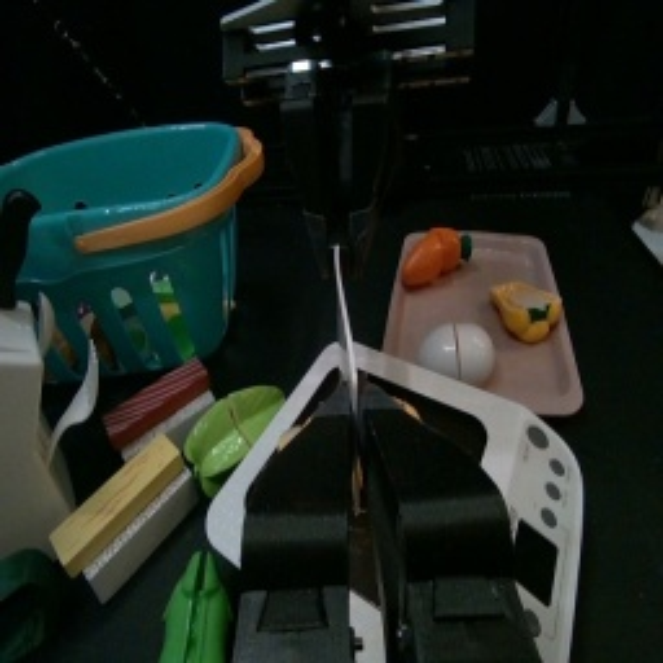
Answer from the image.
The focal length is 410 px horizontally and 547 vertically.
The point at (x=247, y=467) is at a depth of 9 inches.
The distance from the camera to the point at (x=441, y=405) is 10 inches.
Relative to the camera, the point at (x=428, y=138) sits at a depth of 26 inches.
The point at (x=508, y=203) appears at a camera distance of 20 inches.
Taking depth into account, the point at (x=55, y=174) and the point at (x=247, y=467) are 13 inches apart.
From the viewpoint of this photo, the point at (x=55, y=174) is 16 inches away.
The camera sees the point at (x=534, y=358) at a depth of 12 inches.
